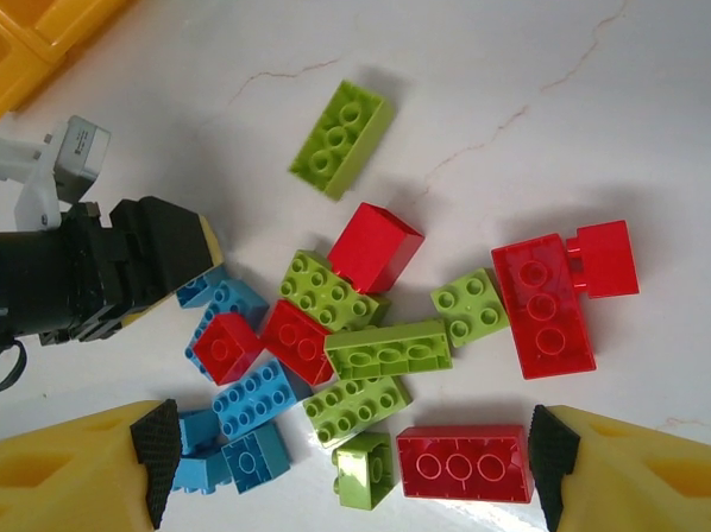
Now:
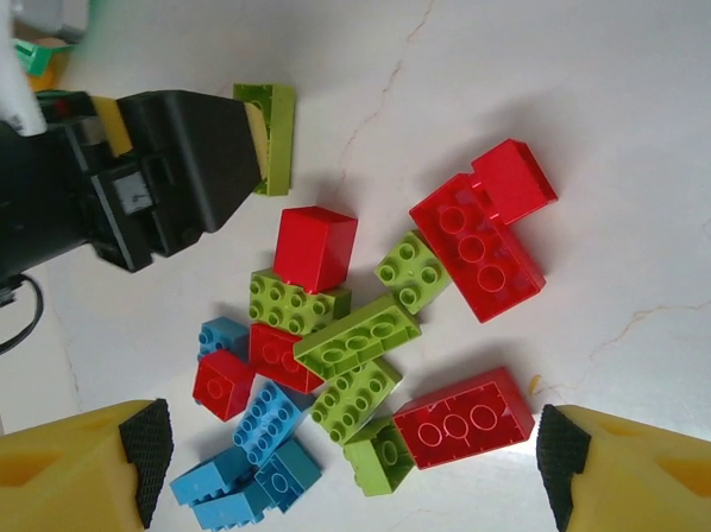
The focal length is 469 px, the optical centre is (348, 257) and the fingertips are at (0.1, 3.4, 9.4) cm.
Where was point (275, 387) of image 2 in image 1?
[278, 368]
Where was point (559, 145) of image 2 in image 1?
[657, 241]
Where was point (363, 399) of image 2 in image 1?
[367, 410]
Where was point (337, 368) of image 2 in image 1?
[354, 372]
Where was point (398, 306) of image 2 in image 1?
[446, 335]
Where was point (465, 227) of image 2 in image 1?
[543, 285]
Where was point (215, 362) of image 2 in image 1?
[230, 325]
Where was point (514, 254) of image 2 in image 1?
[583, 327]
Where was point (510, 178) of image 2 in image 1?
[610, 256]
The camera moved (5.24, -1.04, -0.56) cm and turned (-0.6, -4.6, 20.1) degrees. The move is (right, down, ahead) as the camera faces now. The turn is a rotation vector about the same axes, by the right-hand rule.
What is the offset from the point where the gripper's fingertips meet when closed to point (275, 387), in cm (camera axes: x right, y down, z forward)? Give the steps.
In image 1: (278, 368)
Lens distortion: small
With the camera's turn undone = (278, 368) rotated by (0.6, 4.6, -20.1) degrees = (357, 373)
Parallax in x = 357 − 275 = 82 px
Pixels from centre = 357 − 348 = 9 px
Depth = (focal length × move right − pixels from centre × move ahead) ÷ parallax = (469 × 5.24 − 9 × (-0.56)) ÷ 82 = (2457.56 − (-5.04)) ÷ 82 = 2462.6 ÷ 82 = 30.0 cm
Right of the camera = (x − centre x) × depth ÷ focal length = (275 − 348) × 30.0 ÷ 469 = -4.7 cm
Down from the camera = (y − centre y) × depth ÷ focal length = (387 − 257) × 30.0 ÷ 469 = 8.3 cm
Offset = (right, down, depth) − fingertips = (-4.7, 8.3, 30.0) − (0.1, 3.4, 9.4) = (-4.8, 4.9, 20.6) cm
Would the fingertips close on that exact spot? no
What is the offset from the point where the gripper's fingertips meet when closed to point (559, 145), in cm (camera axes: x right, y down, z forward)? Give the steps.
In image 1: (657, 241)
Lens distortion: small
With the camera's turn undone = (657, 241) rotated by (0.6, 4.6, -20.1) degrees = (687, 117)
Parallax in x = 687 − 559 = 128 px
Pixels from centre = 687 − 348 = 339 px
Depth = (focal length × move right − pixels from centre × move ahead) ÷ parallax = (469 × 5.24 − 339 × (-0.56)) ÷ 128 = (2457.56 − (-189.84)) ÷ 128 = 2647.4 ÷ 128 = 20.7 cm
Right of the camera = (x − centre x) × depth ÷ focal length = (559 − 348) × 20.7 ÷ 469 = 9.3 cm
Down from the camera = (y − centre y) × depth ÷ focal length = (145 − 257) × 20.7 ÷ 469 = -4.9 cm
Offset = (right, down, depth) − fingertips = (9.3, -4.9, 20.7) − (0.1, 3.4, 9.4) = (9.2, -8.3, 11.3) cm
Would the fingertips close on that exact spot? no
